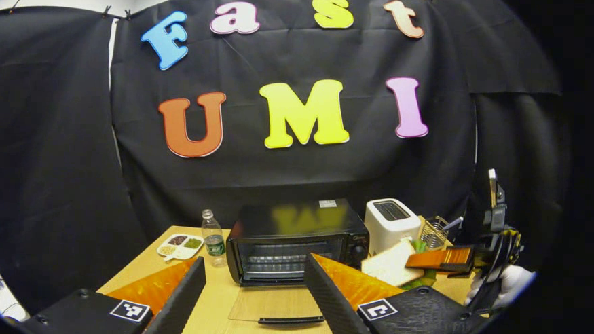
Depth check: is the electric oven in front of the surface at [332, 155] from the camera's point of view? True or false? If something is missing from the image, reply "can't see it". true
